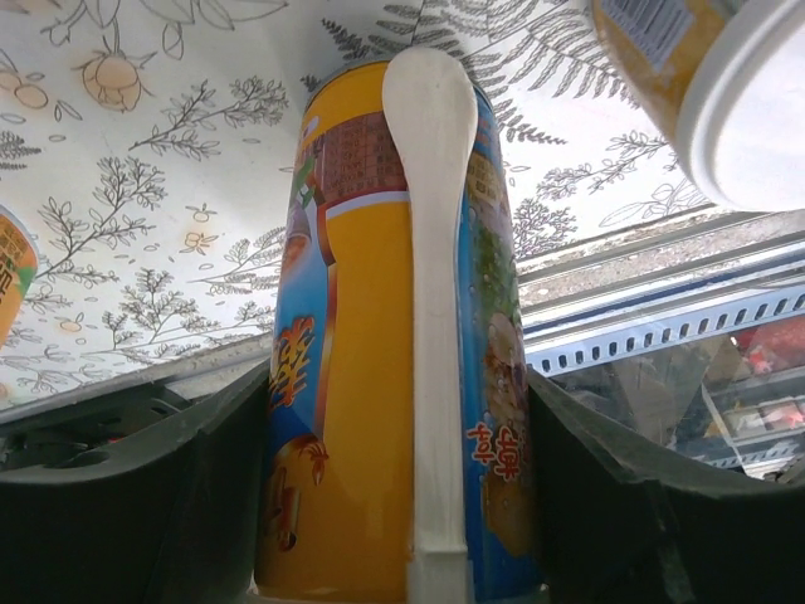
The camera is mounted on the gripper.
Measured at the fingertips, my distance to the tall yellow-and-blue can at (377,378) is 52mm.
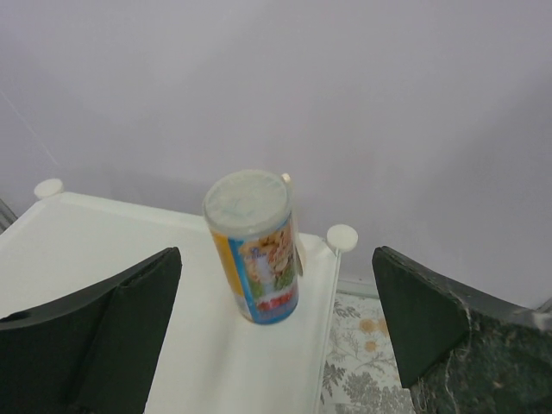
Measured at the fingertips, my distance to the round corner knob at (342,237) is 248mm.
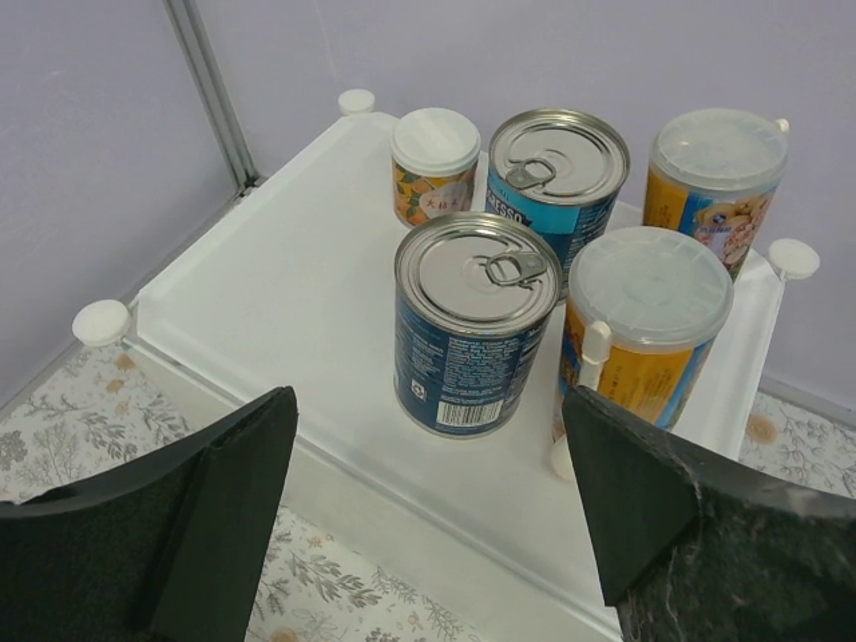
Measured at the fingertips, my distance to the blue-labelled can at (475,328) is 102mm.
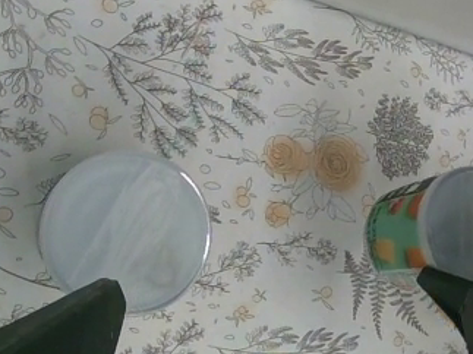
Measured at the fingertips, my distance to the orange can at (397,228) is 172mm.
